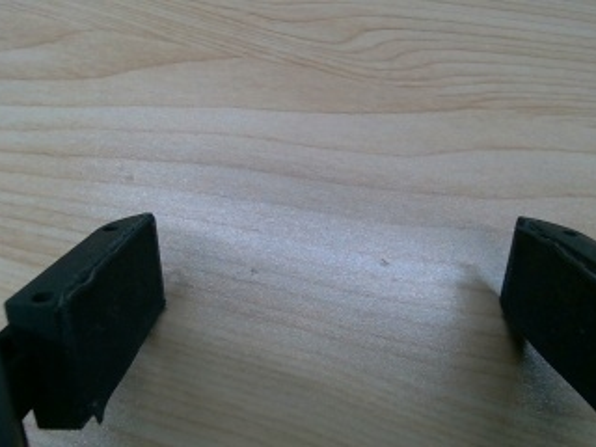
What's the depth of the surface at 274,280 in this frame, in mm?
101 mm

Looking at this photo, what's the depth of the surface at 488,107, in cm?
12.8 cm

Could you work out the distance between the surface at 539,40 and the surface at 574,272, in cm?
11.1 cm

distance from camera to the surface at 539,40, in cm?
14.2 cm

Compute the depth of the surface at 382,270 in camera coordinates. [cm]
10.3 cm

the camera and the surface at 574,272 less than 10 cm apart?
yes

